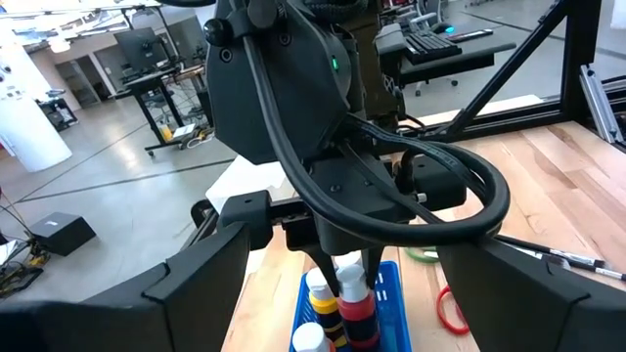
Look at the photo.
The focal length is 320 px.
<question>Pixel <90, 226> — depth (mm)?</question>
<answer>2876 millimetres</answer>
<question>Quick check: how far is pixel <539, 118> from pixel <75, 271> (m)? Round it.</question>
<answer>3.08 metres</answer>
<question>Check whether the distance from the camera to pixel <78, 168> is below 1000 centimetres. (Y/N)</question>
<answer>Y</answer>
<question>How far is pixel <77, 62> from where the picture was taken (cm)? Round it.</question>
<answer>546 centimetres</answer>
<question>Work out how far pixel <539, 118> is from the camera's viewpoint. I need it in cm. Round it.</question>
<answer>63 centimetres</answer>
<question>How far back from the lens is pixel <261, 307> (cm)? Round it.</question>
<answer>43 centimetres</answer>
